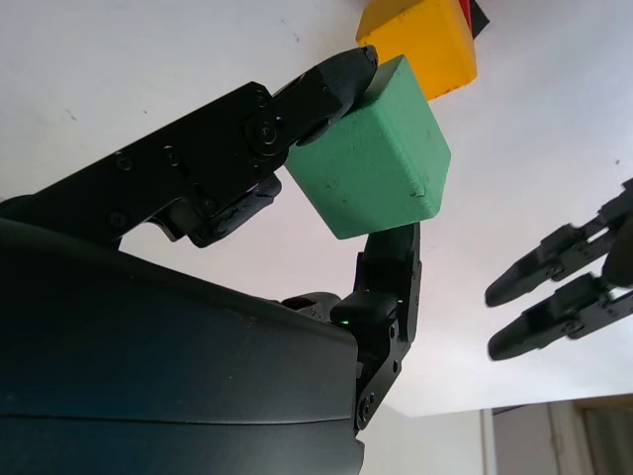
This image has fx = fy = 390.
Estimate the camera's range to the spot at pixel x=532, y=49.
Answer: around 267 mm
Kindly provide the distance between the yellow block at x=417, y=45 and the spot at pixel x=59, y=213.
Answer: around 173 mm
How far away does the yellow block at x=417, y=45 sit from the point where this was shot?
Answer: around 184 mm
Please tell me the depth of the spot at pixel x=59, y=213 as seen from the camera.
Answer: around 66 mm
